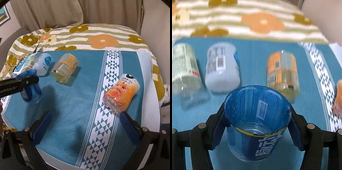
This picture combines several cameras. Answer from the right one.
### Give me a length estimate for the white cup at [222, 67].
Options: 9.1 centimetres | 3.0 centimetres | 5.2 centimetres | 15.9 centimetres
9.1 centimetres

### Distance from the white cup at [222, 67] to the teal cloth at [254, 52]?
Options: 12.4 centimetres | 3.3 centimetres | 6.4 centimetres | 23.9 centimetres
12.4 centimetres

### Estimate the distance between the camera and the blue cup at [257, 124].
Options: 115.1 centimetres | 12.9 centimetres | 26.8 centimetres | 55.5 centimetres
12.9 centimetres

